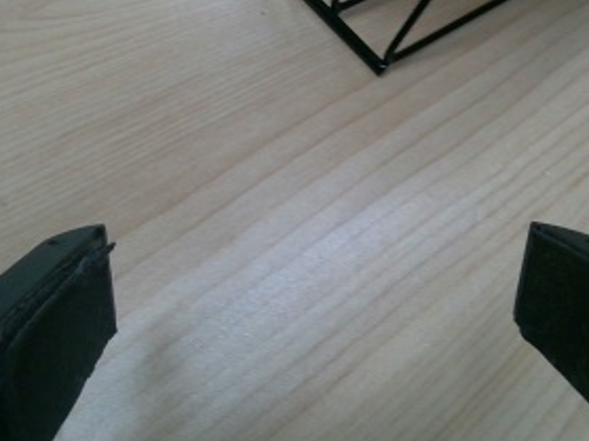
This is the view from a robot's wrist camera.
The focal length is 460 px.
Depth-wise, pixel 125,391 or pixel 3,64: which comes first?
pixel 125,391

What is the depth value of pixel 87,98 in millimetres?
161 millimeters

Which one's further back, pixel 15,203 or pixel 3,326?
pixel 15,203

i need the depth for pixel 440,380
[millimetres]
135 millimeters

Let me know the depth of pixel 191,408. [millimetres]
124 millimeters

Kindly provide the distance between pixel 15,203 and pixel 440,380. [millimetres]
142 millimeters

